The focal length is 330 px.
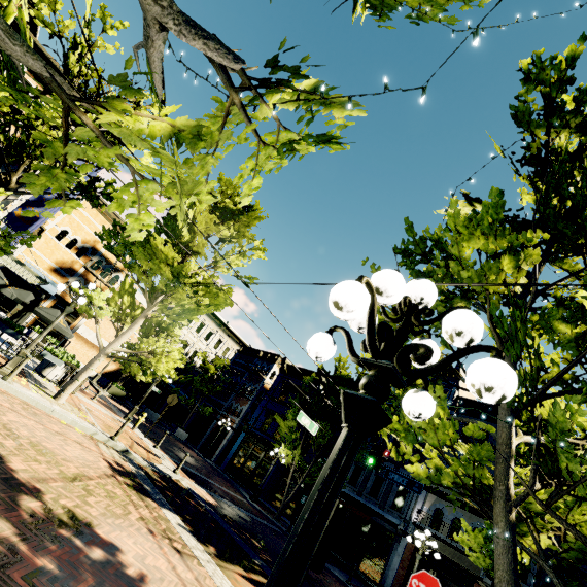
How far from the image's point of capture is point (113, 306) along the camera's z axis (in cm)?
1163

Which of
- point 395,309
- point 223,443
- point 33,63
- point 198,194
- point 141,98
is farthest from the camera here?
point 223,443

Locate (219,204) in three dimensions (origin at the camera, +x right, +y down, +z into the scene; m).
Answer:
(-2.98, -3.55, 13.24)

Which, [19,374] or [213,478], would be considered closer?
[19,374]

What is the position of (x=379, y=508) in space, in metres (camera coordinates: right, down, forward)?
(5.19, 13.08, 19.80)

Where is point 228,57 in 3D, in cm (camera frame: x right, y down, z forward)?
(-27, -96, 137)

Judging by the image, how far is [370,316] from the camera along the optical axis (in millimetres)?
2138

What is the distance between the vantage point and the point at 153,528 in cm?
638

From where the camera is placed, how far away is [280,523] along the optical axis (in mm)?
18803

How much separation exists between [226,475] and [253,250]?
67.2ft

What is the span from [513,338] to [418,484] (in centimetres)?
1303

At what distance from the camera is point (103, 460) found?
8450 millimetres

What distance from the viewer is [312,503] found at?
5.97 feet

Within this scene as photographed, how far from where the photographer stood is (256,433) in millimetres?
29090

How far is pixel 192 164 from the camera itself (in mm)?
2038

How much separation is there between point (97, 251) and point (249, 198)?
31.3m

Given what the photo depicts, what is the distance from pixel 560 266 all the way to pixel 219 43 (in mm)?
7304

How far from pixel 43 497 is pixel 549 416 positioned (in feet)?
22.4

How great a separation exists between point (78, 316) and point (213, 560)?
2757 cm

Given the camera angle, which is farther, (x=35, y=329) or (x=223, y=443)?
(x=223, y=443)

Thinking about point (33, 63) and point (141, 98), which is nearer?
point (33, 63)

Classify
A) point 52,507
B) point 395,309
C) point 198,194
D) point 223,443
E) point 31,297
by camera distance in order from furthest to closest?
point 223,443 > point 31,297 > point 52,507 > point 395,309 > point 198,194

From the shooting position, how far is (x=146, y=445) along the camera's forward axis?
47.3 ft
